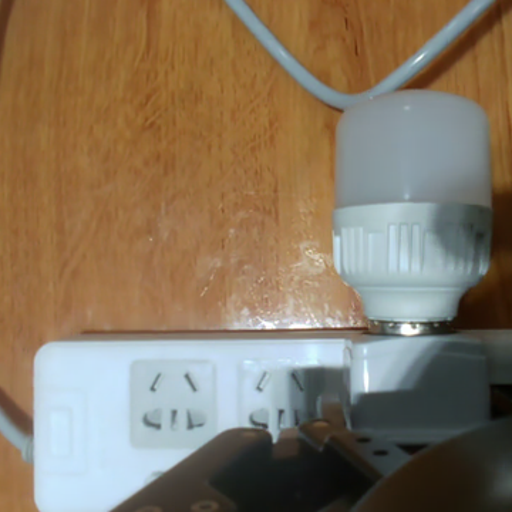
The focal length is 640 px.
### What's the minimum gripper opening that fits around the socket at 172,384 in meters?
0.033 m

